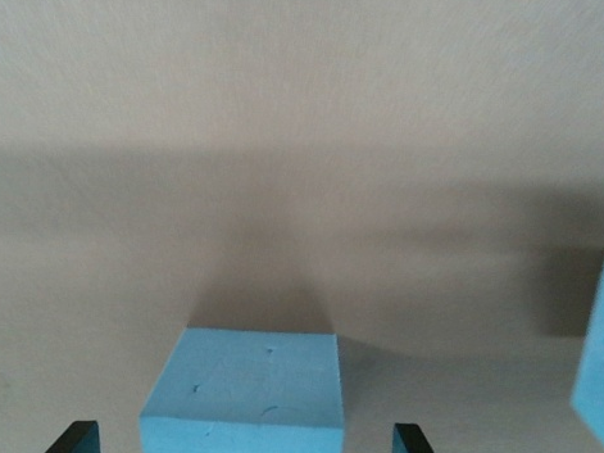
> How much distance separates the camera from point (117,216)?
184 millimeters
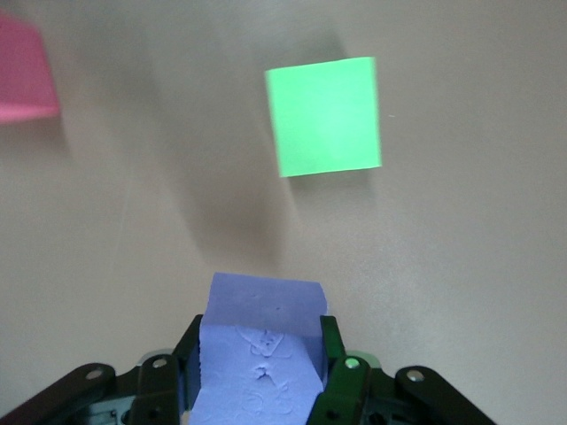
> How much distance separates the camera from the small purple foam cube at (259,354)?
139 millimeters
